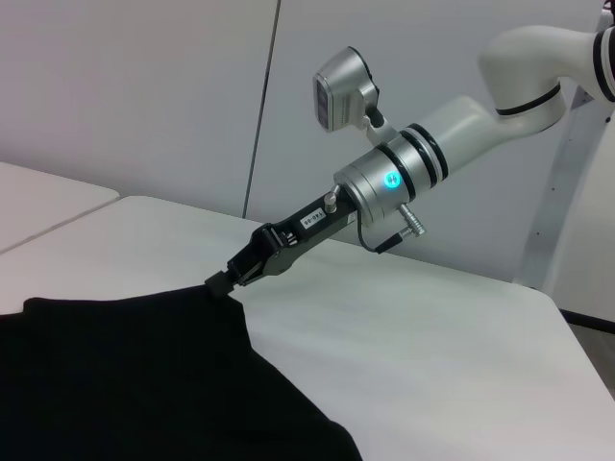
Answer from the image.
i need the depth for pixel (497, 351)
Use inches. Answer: 22.4
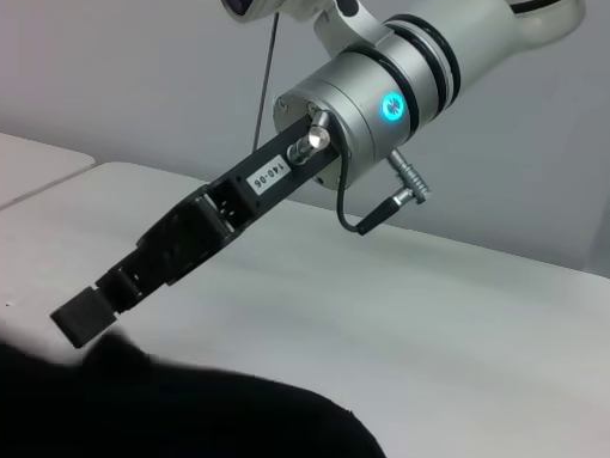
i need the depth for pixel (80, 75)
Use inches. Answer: 33.1
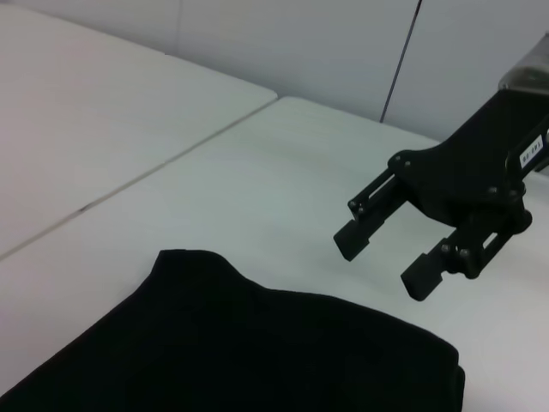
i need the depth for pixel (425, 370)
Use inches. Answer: 13.9
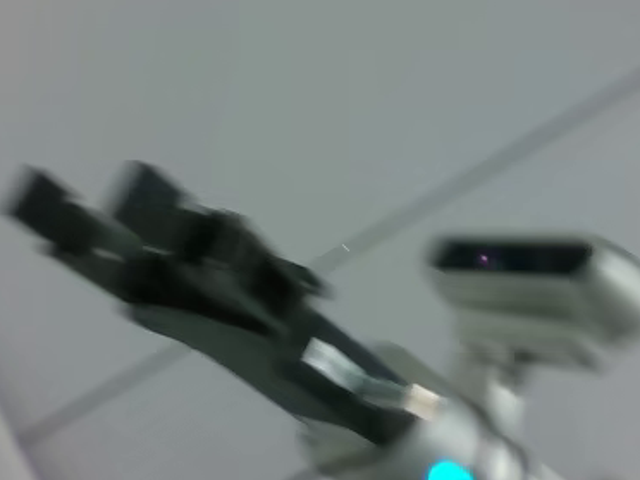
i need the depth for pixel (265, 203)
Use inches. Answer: 31.8
